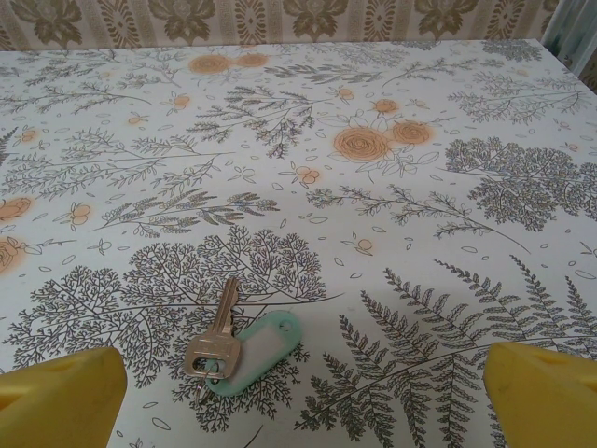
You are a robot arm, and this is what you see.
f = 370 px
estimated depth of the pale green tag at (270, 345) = 7 inches
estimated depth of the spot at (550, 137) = 11 inches
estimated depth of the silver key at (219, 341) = 7 inches
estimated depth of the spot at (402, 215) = 9 inches
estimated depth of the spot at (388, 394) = 6 inches
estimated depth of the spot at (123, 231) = 9 inches
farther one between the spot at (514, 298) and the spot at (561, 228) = the spot at (561, 228)
